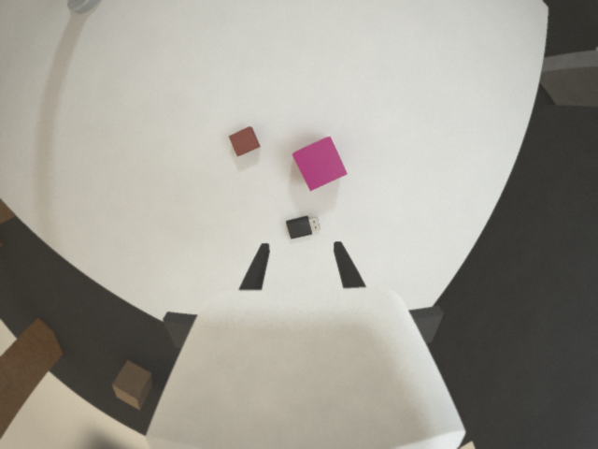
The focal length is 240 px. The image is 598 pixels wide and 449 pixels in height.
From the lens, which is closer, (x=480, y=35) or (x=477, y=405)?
(x=480, y=35)

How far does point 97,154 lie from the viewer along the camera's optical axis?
0.224 m

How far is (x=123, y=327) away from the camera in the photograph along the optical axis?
118.3 centimetres

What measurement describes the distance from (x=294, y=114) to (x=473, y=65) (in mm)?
214

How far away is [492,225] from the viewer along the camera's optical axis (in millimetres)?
498

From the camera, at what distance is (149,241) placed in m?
0.263

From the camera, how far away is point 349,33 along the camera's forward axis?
0.592 ft

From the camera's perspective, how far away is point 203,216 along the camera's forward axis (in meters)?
0.250

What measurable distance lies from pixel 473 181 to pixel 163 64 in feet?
1.208

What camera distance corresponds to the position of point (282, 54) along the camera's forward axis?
0.627 feet

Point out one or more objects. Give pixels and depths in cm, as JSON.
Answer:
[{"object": "block", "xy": [244, 141], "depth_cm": 20.7}, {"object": "cube", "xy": [320, 163], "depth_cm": 19.4}, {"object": "plug", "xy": [302, 226], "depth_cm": 24.1}]

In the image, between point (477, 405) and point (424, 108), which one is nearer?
point (424, 108)

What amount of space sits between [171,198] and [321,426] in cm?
26.5

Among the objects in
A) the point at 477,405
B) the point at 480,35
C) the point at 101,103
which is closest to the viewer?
the point at 480,35

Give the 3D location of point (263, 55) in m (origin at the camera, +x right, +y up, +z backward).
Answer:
(-0.034, 0.162, -0.191)

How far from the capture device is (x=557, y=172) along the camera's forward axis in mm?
314

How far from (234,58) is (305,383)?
0.254 metres

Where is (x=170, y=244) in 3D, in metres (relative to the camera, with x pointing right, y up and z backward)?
(-0.155, -0.024, -0.263)
